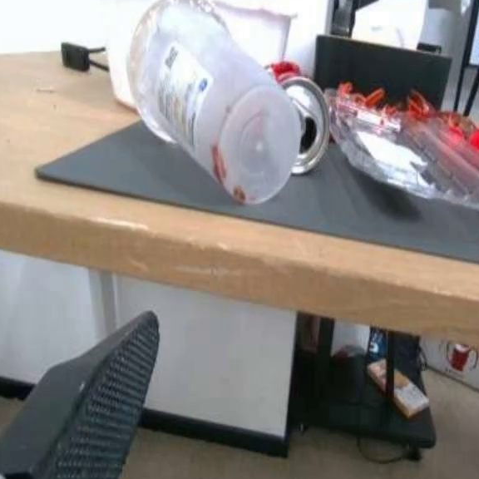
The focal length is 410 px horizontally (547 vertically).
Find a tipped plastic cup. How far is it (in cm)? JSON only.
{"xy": [210, 97], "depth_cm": 22.5}
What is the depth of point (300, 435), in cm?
114.6
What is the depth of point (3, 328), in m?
1.044
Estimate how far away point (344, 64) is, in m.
0.660
